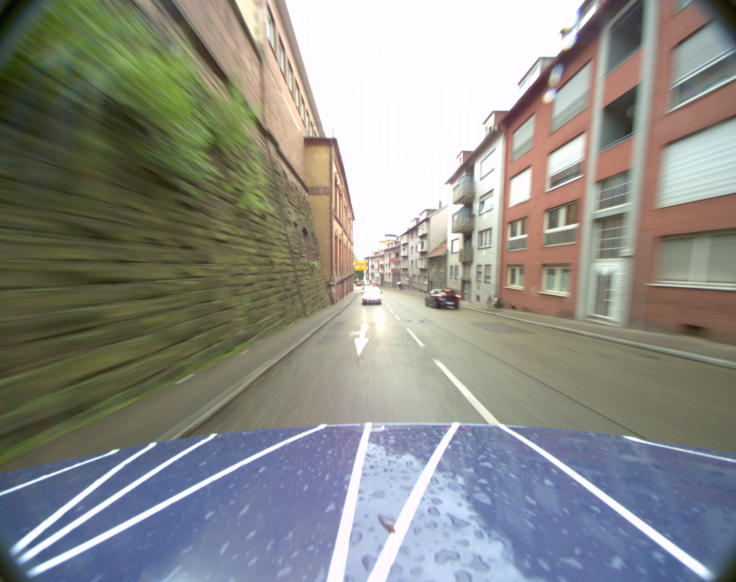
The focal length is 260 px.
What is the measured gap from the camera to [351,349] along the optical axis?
7.32 meters

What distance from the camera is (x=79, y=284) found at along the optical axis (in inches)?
120

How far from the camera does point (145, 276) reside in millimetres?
4025

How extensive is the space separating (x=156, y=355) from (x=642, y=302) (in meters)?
12.8

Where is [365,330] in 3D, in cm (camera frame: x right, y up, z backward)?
(-16, -141, -991)

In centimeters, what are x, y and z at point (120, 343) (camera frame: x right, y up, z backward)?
(-327, -65, -340)

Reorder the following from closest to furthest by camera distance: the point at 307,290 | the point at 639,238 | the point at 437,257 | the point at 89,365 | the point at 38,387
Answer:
the point at 38,387, the point at 89,365, the point at 639,238, the point at 307,290, the point at 437,257

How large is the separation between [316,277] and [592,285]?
14.1 meters

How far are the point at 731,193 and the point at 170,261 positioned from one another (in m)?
12.7

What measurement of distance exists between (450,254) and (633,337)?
71.8 feet

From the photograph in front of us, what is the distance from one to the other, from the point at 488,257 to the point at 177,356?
19.9 m

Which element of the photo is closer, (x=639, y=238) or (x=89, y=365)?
(x=89, y=365)

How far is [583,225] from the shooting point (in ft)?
35.1

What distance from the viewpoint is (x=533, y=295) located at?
14.0m

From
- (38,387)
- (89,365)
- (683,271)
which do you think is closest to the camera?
(38,387)

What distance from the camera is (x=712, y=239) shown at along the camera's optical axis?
22.2 feet

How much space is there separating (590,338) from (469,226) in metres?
15.7

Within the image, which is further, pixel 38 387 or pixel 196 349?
pixel 196 349

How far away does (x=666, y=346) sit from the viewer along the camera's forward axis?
6.91 meters

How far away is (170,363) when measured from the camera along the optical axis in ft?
13.7

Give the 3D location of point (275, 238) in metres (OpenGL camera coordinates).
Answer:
(-3.79, 2.23, -10.42)

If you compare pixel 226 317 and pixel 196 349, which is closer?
pixel 196 349

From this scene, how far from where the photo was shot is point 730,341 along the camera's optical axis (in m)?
6.33
